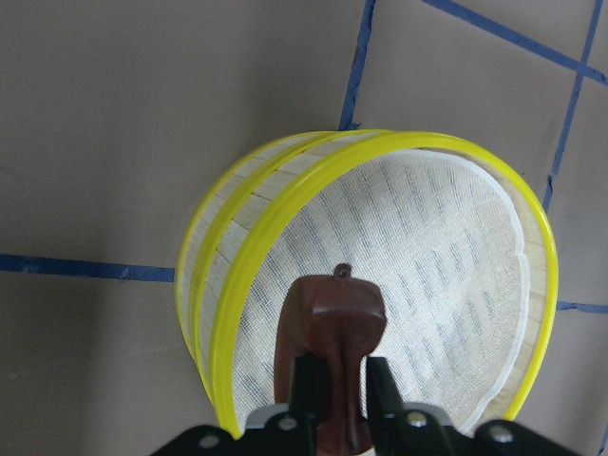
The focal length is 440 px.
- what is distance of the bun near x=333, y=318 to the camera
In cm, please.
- 14.7 centimetres
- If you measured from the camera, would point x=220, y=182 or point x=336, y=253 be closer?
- point x=336, y=253
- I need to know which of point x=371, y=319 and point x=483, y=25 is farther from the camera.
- point x=483, y=25
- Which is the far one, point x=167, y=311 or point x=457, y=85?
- point x=457, y=85
